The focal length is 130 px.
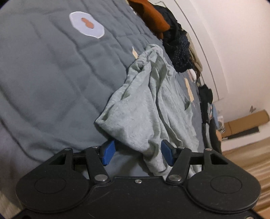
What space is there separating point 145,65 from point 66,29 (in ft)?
0.491

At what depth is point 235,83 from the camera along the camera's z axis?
1.557 meters

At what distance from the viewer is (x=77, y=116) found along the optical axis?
0.112m

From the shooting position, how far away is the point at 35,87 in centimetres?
8.0

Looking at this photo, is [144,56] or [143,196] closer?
[143,196]

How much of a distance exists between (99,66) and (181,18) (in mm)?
1745

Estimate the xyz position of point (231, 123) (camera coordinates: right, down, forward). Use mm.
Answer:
(1659, 218, 1800)

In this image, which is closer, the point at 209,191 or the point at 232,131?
the point at 209,191

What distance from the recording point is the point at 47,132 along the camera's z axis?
0.083m

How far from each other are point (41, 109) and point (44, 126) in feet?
0.048

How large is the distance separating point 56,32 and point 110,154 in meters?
0.150

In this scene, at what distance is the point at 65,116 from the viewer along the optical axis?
0.101 metres

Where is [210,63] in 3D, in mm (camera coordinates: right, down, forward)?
(1034, -685, 1511)

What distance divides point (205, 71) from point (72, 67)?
6.176 ft

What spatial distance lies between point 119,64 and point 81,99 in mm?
104

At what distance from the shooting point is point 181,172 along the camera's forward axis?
0.064 meters

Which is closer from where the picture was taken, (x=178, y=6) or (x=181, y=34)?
(x=181, y=34)

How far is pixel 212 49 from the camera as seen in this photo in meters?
1.392

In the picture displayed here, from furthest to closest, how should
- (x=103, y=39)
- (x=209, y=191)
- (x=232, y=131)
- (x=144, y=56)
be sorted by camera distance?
(x=232, y=131), (x=144, y=56), (x=103, y=39), (x=209, y=191)

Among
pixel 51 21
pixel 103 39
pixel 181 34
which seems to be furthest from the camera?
pixel 181 34

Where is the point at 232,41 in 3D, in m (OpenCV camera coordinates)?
(1.368, -1.009, 1.234)

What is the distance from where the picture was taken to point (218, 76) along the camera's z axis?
1.575 m

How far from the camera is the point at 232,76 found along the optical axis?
1508 mm
